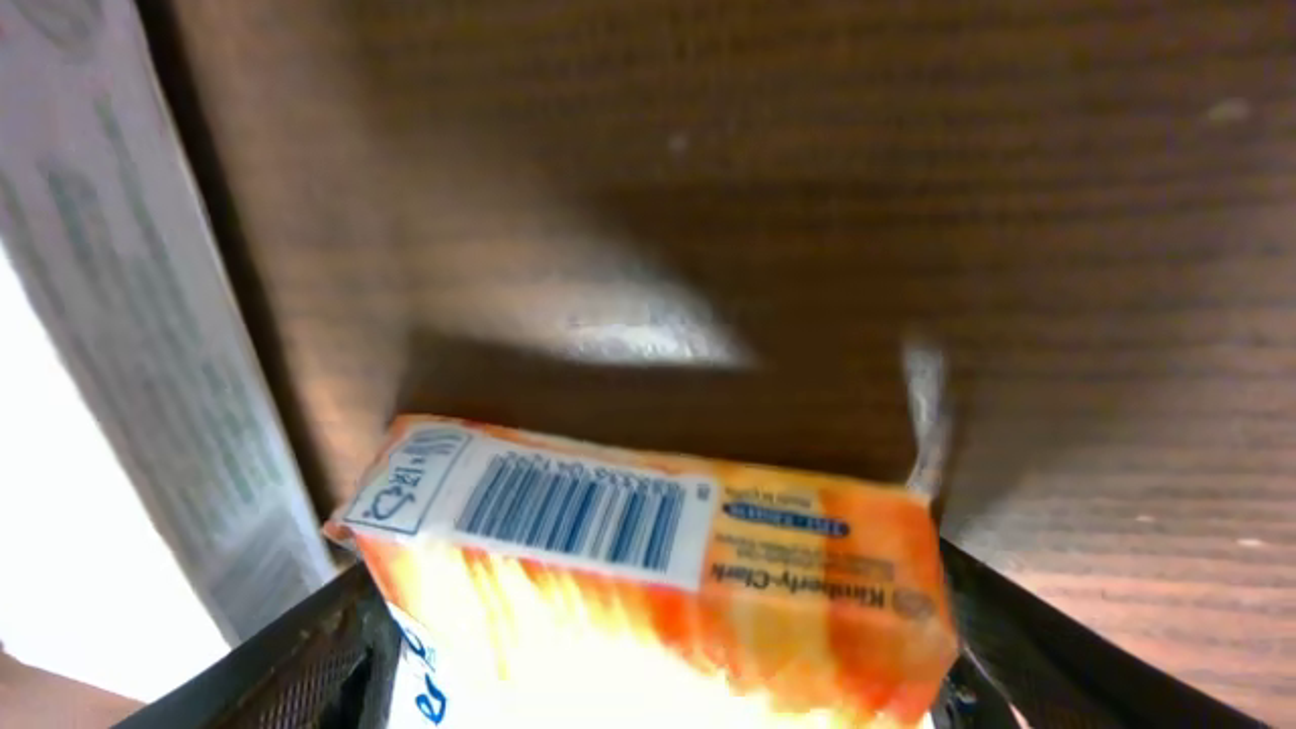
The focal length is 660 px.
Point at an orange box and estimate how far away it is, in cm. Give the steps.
Pixel: (669, 588)
Endpoints: (357, 549), (957, 636)
Apparent span = √((957 - 357)² + (636 - 549)²) = 606 px
True span ≈ 6.5 cm
Depth = focal length · true span / apparent span = 660 · 6.5 / 606 = 7.1 cm
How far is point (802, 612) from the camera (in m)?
0.067
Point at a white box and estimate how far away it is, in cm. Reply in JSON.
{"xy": [82, 304], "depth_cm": 6.2}
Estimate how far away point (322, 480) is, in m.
0.108
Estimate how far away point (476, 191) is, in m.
0.076
